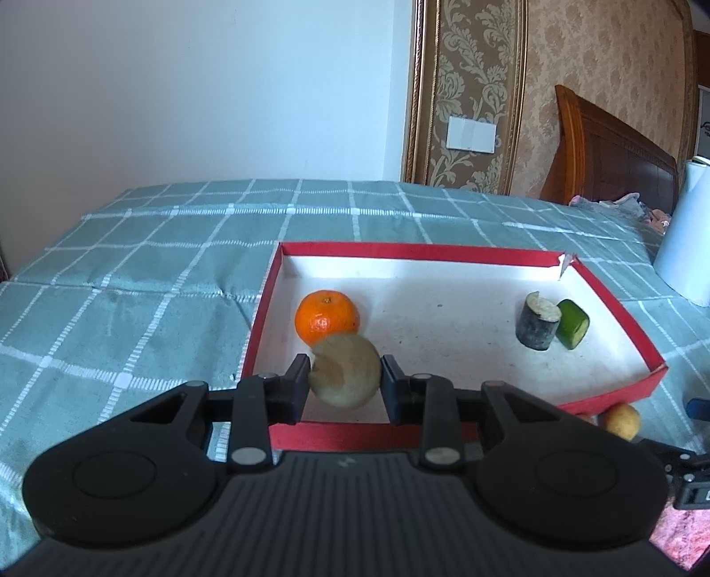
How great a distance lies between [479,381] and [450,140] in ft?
2.535

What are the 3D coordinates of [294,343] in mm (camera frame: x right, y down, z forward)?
(-36, 45, 232)

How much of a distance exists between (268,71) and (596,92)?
4.303 feet

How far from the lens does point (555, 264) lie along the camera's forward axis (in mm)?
321

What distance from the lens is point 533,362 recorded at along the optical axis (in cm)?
22.3

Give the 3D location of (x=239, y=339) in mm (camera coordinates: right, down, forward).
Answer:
(-79, 44, 235)

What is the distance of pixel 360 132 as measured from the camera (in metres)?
0.820

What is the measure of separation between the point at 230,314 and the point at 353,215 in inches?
9.96

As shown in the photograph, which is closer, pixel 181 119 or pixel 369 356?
pixel 369 356

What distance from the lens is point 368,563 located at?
34 millimetres

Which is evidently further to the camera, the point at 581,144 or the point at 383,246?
the point at 581,144

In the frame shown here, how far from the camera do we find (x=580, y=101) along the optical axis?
2.831 ft

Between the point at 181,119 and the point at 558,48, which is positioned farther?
the point at 558,48

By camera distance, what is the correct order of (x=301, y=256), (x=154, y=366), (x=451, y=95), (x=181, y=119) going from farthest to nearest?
(x=451, y=95) > (x=181, y=119) > (x=301, y=256) > (x=154, y=366)

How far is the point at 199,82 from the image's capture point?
0.633 metres

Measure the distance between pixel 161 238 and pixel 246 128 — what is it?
19.05 inches

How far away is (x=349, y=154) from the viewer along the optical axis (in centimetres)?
84.1

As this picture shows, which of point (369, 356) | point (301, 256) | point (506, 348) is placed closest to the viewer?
point (369, 356)

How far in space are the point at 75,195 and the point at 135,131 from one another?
0.819 ft

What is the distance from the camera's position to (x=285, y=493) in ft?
0.161

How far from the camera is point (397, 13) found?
64.6 cm

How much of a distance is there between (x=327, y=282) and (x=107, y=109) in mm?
764

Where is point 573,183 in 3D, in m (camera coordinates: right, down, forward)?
(0.787, -0.333, 0.906)
